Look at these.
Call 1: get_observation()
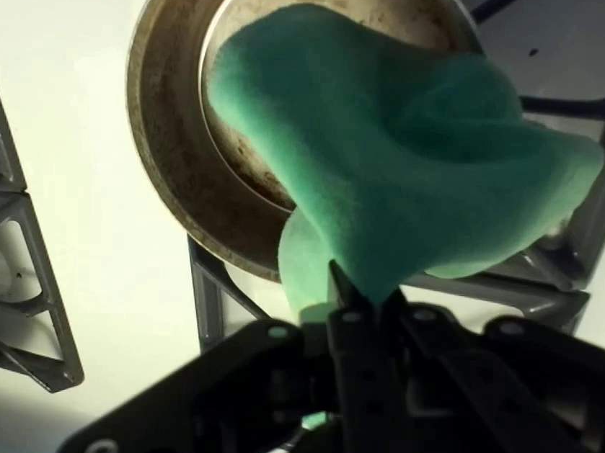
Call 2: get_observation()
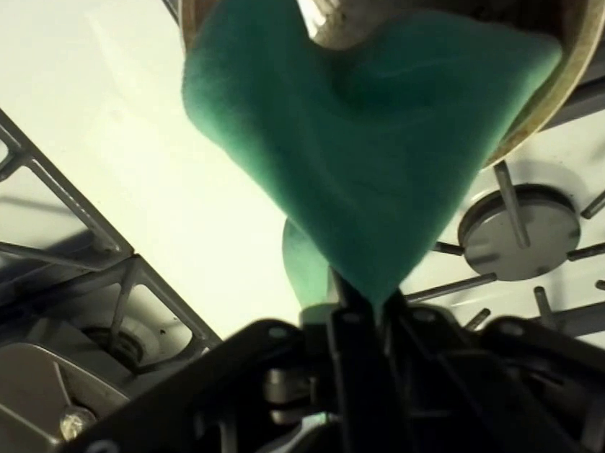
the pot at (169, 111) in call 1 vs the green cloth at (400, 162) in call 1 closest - the green cloth
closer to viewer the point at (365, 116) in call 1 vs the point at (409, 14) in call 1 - the point at (365, 116) in call 1
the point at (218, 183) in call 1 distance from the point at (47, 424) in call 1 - 50.4 centimeters
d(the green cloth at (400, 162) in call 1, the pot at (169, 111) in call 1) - 15.7 centimeters
